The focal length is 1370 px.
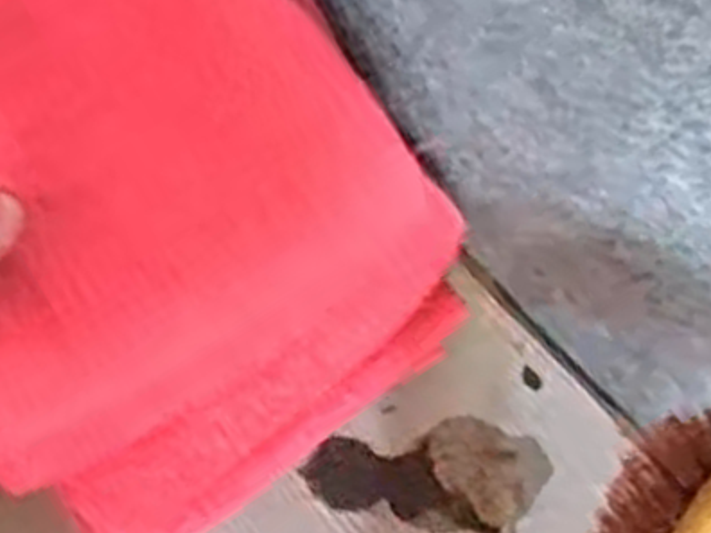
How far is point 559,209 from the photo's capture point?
40.4cm

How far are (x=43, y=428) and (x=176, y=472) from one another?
0.05 meters

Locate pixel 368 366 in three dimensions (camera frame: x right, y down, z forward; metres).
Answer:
(0.004, 0.032, 0.446)

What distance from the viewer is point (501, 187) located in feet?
1.40

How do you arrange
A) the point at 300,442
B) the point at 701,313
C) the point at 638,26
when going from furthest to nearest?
the point at 300,442 → the point at 701,313 → the point at 638,26

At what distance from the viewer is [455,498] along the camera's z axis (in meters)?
0.46

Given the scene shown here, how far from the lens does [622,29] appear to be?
0.32 metres

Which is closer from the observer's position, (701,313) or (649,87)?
(649,87)

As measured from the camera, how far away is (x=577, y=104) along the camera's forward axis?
35.6cm

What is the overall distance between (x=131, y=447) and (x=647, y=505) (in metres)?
0.16

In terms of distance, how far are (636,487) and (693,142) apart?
81 millimetres

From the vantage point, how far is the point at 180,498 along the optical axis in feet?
1.37

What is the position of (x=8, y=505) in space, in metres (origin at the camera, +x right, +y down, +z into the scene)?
(-0.116, 0.079, 0.456)

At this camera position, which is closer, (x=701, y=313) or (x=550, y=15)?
(x=550, y=15)

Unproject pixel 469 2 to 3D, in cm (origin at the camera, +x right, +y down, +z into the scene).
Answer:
(3.0, -7.1, 36.7)

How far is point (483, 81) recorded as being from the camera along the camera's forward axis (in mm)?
393

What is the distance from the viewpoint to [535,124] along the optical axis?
0.39m

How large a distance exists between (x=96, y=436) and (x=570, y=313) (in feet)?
0.52

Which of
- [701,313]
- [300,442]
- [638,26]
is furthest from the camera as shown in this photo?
[300,442]

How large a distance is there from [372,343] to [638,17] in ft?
0.53

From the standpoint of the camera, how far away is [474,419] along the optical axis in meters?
0.47

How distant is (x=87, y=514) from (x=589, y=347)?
167 millimetres
